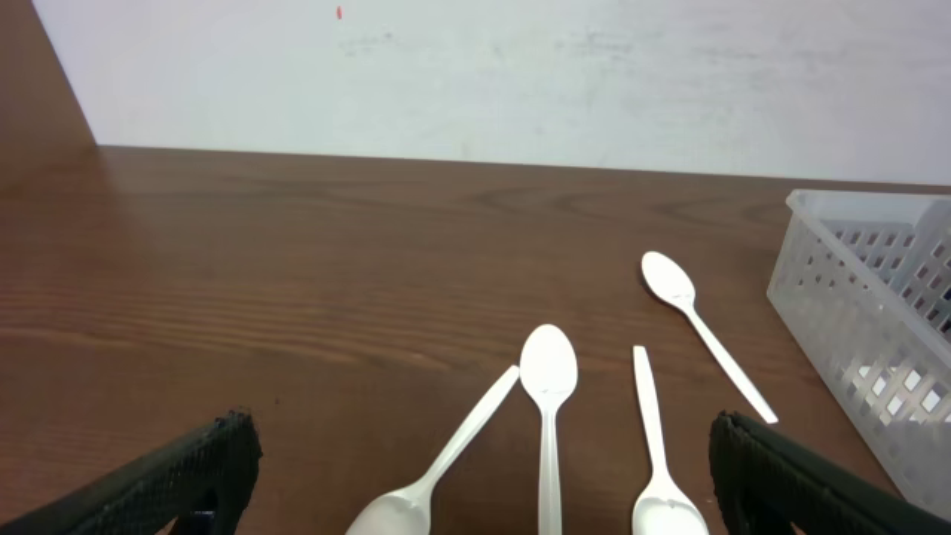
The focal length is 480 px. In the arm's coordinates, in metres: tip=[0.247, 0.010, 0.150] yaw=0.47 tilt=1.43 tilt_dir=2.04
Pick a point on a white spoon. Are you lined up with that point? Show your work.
White spoon: pixel (664, 513)
Where the gripper would land if it went straight down: below the image
Error right in the image ≈ 0.097 m
Error up in the image ≈ 0.067 m
Image right, in the arm's axes = (cos(yaw), sin(yaw)) = (cos(0.47), sin(0.47)) = (0.892, 0.453)
Image up, in the arm's axes = (-sin(yaw), cos(yaw)) = (-0.453, 0.892)
Move = error right * image right + error up * image up = 0.097 * (0.892, 0.453) + 0.067 * (-0.453, 0.892) = (0.056, 0.104) m
Goal = tip + move = (0.247, 0.010) + (0.056, 0.104) = (0.303, 0.114) m
Distance to move = sqrt(0.056^2 + 0.104^2) = 0.118 m
Lined up (within 0.02 m)? 0.118 >= 0.02, so no
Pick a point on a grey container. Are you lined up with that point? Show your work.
Grey container: pixel (859, 284)
Where the gripper would land if it went straight down: below the image
Error right in the image ≈ 0.223 m
Error up in the image ≈ 0.166 m
Image right, in the arm's axes = (cos(yaw), sin(yaw)) = (cos(0.47), sin(0.47)) = (0.892, 0.453)
Image up, in the arm's axes = (-sin(yaw), cos(yaw)) = (-0.453, 0.892)
Move = error right * image right + error up * image up = 0.223 * (0.892, 0.453) + 0.166 * (-0.453, 0.892) = (0.124, 0.249) m
Goal = tip + move = (0.247, 0.010) + (0.124, 0.249) = (0.371, 0.259) m
Distance to move = sqrt(0.124^2 + 0.249^2) = 0.278 m
Lined up (within 0.02 m)? 0.278 >= 0.02, so no
